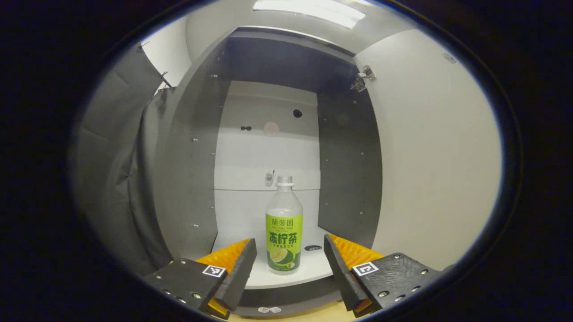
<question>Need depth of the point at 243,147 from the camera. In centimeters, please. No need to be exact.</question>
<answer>45</answer>
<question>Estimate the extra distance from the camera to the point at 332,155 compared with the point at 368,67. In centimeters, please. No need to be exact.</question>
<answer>20</answer>
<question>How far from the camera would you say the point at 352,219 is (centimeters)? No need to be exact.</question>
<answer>33</answer>
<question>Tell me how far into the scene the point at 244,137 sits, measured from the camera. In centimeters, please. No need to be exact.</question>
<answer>46</answer>
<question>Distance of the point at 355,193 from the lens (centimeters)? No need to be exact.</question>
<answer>33</answer>
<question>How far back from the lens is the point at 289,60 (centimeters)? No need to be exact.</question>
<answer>33</answer>
